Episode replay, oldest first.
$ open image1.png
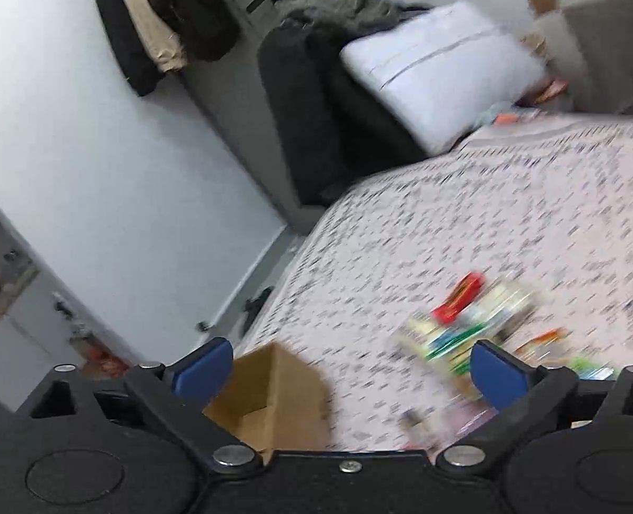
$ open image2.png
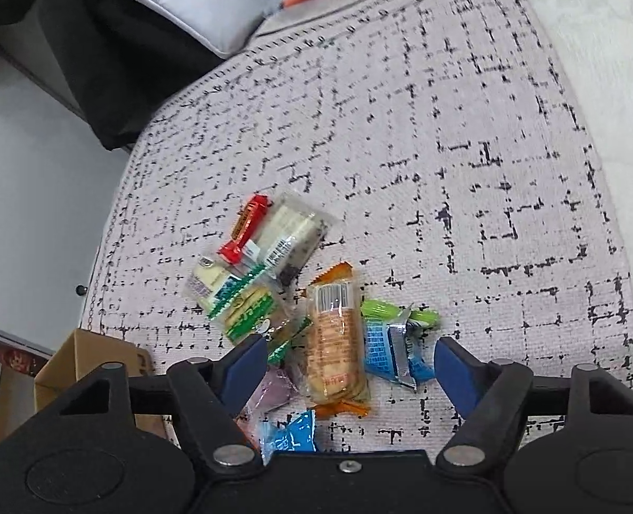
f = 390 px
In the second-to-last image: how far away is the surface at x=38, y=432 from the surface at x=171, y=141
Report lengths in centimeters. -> 162.9 centimeters
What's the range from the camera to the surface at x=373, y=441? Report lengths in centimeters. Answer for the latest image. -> 23.1 centimeters
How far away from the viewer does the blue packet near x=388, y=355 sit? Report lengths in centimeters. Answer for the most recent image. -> 22.2 centimeters
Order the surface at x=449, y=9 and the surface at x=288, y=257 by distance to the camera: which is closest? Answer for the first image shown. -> The surface at x=449, y=9
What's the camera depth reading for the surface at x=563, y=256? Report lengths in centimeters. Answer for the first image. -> 36.0 centimeters
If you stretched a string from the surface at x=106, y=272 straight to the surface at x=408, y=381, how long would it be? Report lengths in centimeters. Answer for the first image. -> 125.4 centimeters
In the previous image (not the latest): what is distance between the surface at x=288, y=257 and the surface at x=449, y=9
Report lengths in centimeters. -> 130.3 centimeters
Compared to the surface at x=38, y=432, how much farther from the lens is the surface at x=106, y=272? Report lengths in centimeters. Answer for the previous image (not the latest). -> 124.2 centimeters
